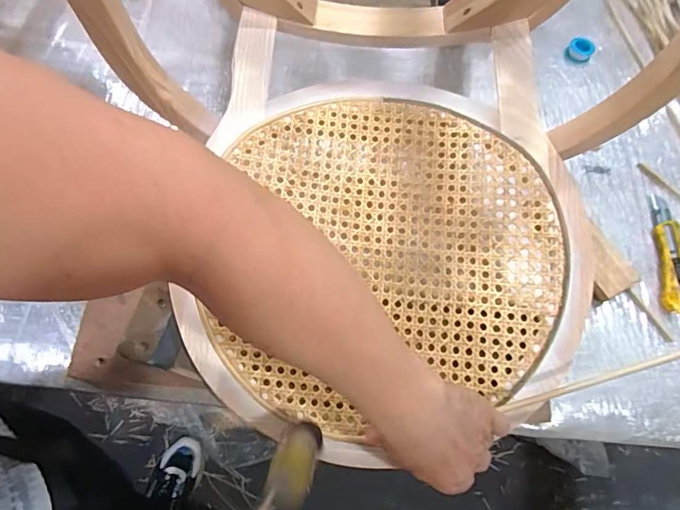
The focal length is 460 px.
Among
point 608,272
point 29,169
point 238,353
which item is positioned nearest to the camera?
point 29,169

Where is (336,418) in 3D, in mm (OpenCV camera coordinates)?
(-4, 173, 485)

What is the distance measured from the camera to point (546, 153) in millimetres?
521

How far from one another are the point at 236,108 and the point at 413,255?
0.272 meters

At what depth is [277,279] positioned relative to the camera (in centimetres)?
24.3

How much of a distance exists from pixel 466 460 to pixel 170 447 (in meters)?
0.978

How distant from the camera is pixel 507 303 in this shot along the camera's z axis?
49.4cm

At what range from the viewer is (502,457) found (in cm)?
125.9

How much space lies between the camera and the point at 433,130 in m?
0.555

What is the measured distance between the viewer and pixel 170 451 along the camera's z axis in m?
1.132

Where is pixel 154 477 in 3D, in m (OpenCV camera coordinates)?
(-0.453, 0.543, 1.107)

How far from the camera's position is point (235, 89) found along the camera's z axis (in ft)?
1.805

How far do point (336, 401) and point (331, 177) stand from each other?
25.2cm

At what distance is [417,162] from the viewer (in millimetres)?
546

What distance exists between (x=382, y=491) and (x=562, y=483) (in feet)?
1.573

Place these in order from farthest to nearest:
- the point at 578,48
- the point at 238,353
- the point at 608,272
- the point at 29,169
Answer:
the point at 578,48 → the point at 608,272 → the point at 238,353 → the point at 29,169

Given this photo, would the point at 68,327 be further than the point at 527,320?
Yes

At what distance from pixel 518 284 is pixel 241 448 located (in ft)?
3.104

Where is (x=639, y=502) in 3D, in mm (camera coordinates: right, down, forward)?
(787, 650, 1222)

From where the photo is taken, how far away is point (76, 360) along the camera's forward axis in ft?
1.671

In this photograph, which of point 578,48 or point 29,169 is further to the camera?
point 578,48

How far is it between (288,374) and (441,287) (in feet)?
0.630
